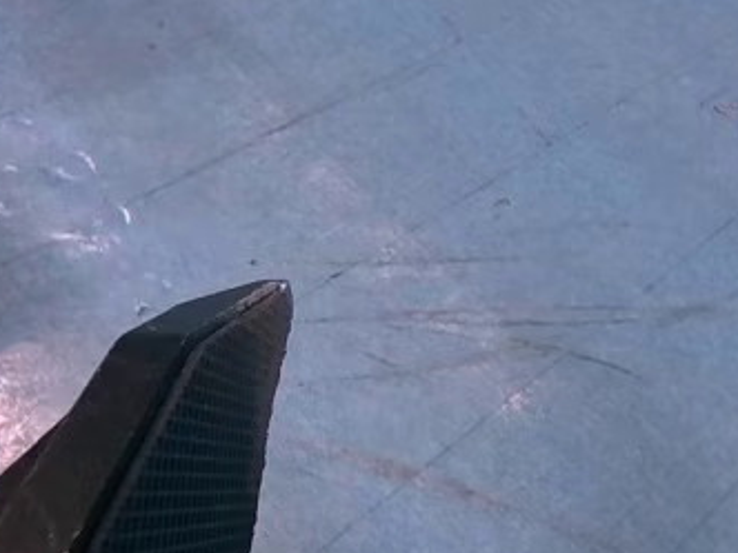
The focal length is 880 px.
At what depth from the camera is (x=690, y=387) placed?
0.506 ft

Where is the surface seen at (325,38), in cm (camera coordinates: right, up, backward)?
(-1.0, 5.5, -20.2)

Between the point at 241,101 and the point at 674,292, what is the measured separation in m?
0.098

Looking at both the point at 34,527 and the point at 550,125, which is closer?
the point at 34,527

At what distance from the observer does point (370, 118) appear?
7.40 inches

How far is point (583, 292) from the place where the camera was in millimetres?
165

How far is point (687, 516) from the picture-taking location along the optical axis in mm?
140

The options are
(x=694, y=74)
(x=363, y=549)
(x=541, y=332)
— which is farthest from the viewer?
(x=694, y=74)

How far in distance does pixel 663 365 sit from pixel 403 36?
0.099m

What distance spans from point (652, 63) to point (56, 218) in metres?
0.138

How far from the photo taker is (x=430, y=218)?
0.569 feet

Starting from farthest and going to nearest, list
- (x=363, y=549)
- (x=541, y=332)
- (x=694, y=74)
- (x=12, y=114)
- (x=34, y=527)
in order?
(x=694, y=74), (x=12, y=114), (x=541, y=332), (x=363, y=549), (x=34, y=527)

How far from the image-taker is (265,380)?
0.099m

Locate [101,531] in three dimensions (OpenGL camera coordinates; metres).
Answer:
(-0.019, -0.018, -0.066)

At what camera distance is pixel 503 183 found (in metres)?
0.180

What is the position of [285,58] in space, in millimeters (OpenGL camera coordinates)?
(-18, 49, -197)

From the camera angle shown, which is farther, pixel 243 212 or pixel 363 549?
pixel 243 212

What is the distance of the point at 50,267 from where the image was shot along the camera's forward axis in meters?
0.164

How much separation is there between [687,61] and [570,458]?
0.114 m

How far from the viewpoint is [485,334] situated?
159mm

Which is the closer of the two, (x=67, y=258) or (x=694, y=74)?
(x=67, y=258)

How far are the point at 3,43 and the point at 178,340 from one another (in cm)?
14.0

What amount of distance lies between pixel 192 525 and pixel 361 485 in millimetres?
66
